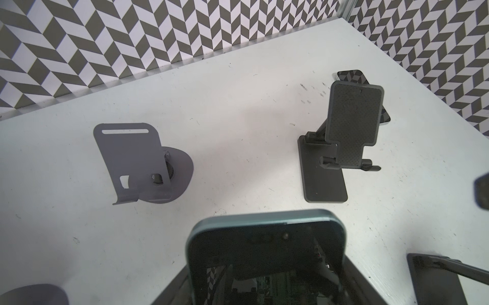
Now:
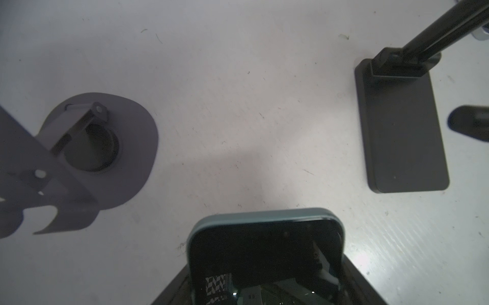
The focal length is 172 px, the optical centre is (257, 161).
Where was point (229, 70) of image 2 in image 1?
[232, 138]
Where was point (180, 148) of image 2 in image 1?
[204, 174]
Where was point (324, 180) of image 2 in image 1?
[279, 194]
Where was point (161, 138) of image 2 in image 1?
[195, 169]
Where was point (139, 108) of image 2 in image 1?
[185, 154]
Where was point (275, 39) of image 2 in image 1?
[255, 124]
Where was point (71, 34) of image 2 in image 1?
[157, 119]
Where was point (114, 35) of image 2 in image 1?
[176, 120]
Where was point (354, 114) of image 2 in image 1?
[296, 161]
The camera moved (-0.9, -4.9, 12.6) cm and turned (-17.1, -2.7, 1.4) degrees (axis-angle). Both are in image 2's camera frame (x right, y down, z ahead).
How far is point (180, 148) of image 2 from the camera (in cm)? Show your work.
Same point in image 1: (204, 174)
Lens distortion: small
Without the rotation = (204, 174) rotated by (17.1, 2.7, -1.4) degrees = (211, 123)
Disparity in x = 211 - 180 = 31 px
Pixels from centre = 211 - 257 = -46 px
Depth = (focal length * move right - pixels from centre * move ahead) / disparity = (172 * (-0.9) - (-46) * 12.6) / 31 = (-154.8 - (-579.6)) / 31 = 424.8 / 31 = 13.7 cm
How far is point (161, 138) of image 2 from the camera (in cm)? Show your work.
Same point in image 1: (195, 169)
Lens distortion: small
Without the rotation = (195, 169) rotated by (17.1, 2.7, -1.4) degrees = (202, 118)
Disparity in x = 202 - 161 = 41 px
Pixels from centre = 202 - 257 = -55 px
Depth = (focal length * move right - pixels from centre * move ahead) / disparity = (172 * (-0.9) - (-55) * 12.6) / 41 = (-154.8 - (-693)) / 41 = 538.2 / 41 = 13.1 cm
